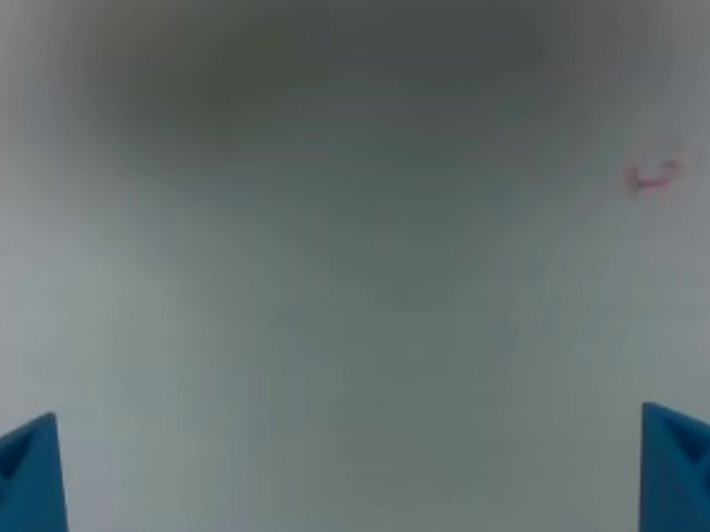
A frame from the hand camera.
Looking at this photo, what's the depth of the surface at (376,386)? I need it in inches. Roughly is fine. 14 in
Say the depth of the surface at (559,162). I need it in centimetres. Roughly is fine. 33 cm
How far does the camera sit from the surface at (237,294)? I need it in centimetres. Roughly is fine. 34 cm
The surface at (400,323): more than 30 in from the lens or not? Nope
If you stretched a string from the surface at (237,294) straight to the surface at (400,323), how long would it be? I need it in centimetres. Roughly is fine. 4 cm
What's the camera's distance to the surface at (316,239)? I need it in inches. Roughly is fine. 13 in
